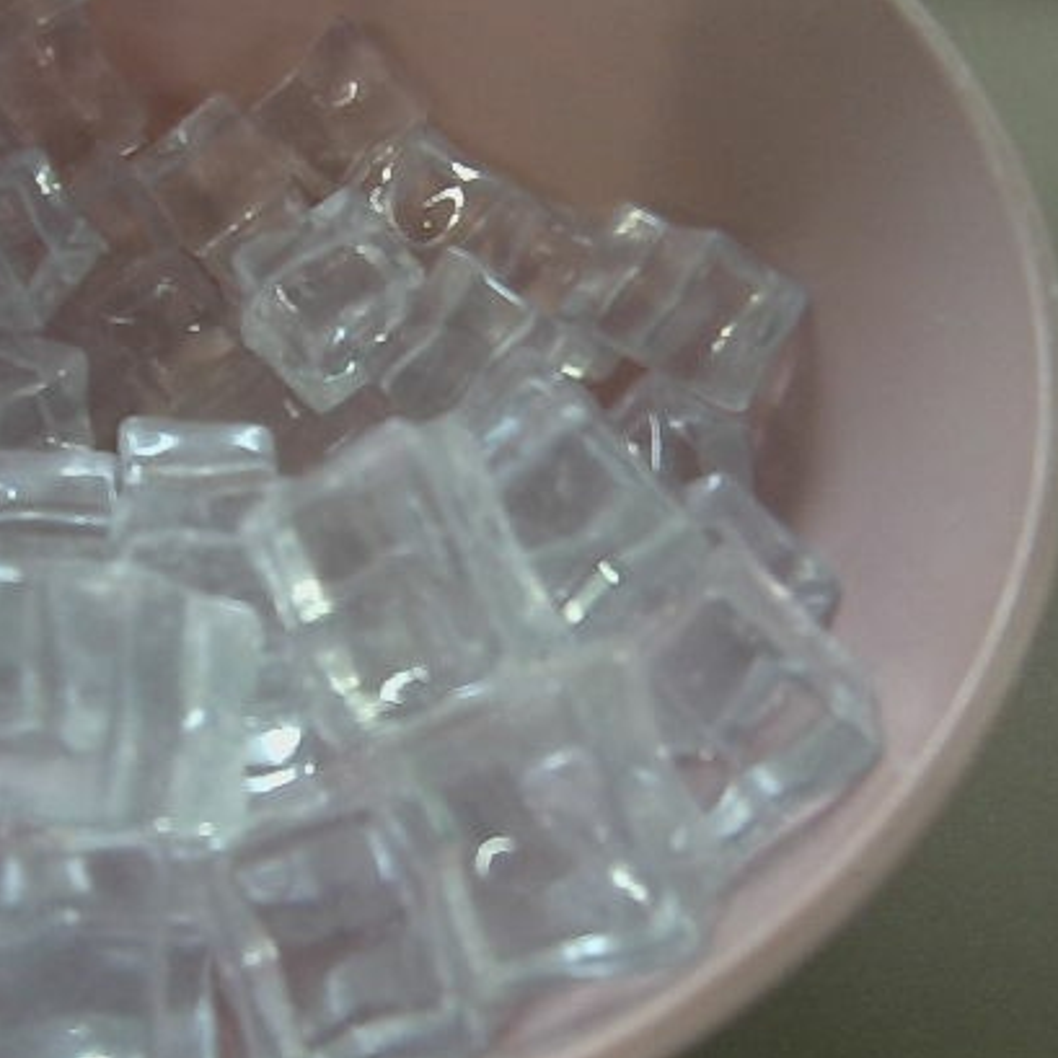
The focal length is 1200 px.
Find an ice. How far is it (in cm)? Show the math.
Position in the image: (327, 283)
Opposite edges: (263, 357), (390, 225)
Size in pixels = √((390 − 263)² + (357 − 225)²) = 183 px
Real size ≈ 3.3 cm
Depth = focal length × real size / size in pixels = 1200 × 3.3 / 183 = 21.6 cm
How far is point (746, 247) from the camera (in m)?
0.184
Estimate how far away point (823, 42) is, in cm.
16.9
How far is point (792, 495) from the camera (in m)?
0.170
